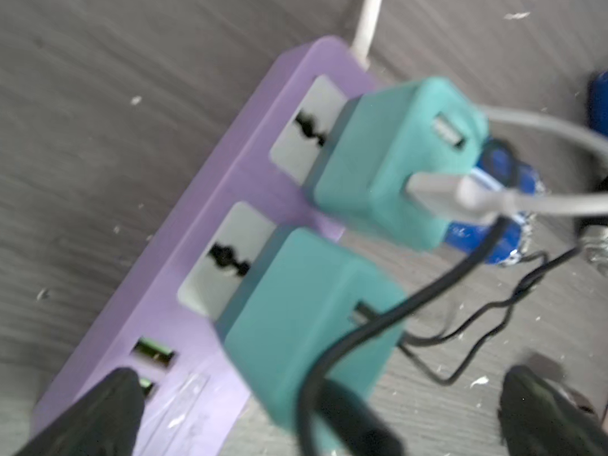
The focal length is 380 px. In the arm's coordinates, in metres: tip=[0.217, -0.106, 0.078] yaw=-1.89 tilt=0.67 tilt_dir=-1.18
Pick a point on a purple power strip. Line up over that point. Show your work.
Purple power strip: at (196, 403)
Spot straight below the gripper: (313, 389)
Offset right in the image ≈ -0.022 m
Offset up in the image ≈ -0.014 m
Image right, in the arm's axes = (cos(yaw), sin(yaw)) = (cos(-1.89), sin(-1.89)) = (-0.314, -0.949)
Image up, in the arm's axes = (-sin(yaw), cos(yaw)) = (0.949, -0.314)
Move = offset right × image right + offset up × image up = -0.022 × (-0.314, -0.949) + (-0.014) × (0.949, -0.314) = (-0.006, 0.025) m
New position = tip + move = (0.217, -0.106) + (-0.006, 0.025) = (0.211, -0.081) m
Length of the move = √((-0.006)² + 0.025²) = 0.026 m
Lined up before moving (within 0.02 m)? 0.026 ≥ 0.02, so no
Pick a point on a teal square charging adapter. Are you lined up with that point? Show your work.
Teal square charging adapter: at (290, 311)
Spot straight below the gripper: (313, 389)
Offset right in the image ≈ -0.006 m
Offset up in the image ≈ 0.019 m
Image right, in the arm's axes = (cos(yaw), sin(yaw)) = (cos(-1.89), sin(-1.89)) = (-0.314, -0.949)
Image up, in the arm's axes = (-sin(yaw), cos(yaw)) = (0.949, -0.314)
Move = offset right × image right + offset up × image up = -0.006 × (-0.314, -0.949) + 0.019 × (0.949, -0.314) = (0.020, 0.000) m
New position = tip + move = (0.217, -0.106) + (0.020, 0.000) = (0.237, -0.106) m
Length of the move = √(0.020² + 0.000²) = 0.02000 m
Lined up (within 0.02 m)? 0.02000 ≥ 0.02, so no
